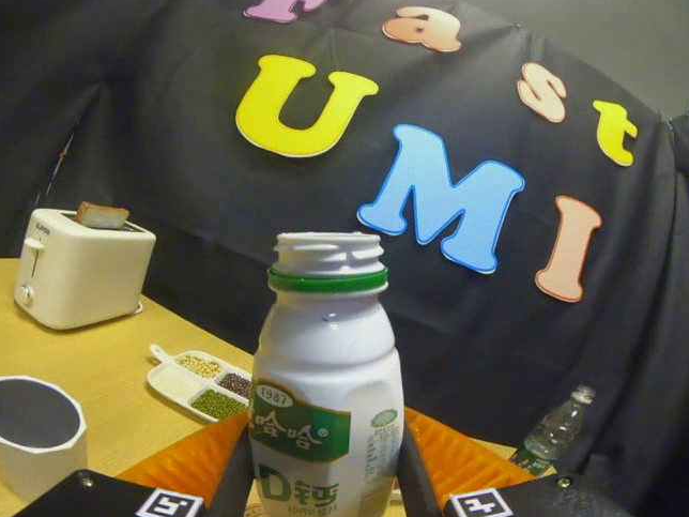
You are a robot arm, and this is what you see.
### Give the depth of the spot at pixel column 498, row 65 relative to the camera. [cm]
The estimated depth of the spot at pixel column 498, row 65 from the camera is 83.8 centimeters.

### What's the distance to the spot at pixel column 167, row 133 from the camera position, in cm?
The camera is separated from the spot at pixel column 167, row 133 by 84.2 centimeters.

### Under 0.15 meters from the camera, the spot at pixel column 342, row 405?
yes

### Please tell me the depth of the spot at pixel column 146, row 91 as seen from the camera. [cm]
The estimated depth of the spot at pixel column 146, row 91 from the camera is 85.9 centimeters.

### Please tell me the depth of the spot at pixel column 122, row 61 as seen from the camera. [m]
From the viewpoint of this photo, the spot at pixel column 122, row 61 is 0.879 meters away.

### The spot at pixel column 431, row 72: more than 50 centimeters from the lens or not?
yes

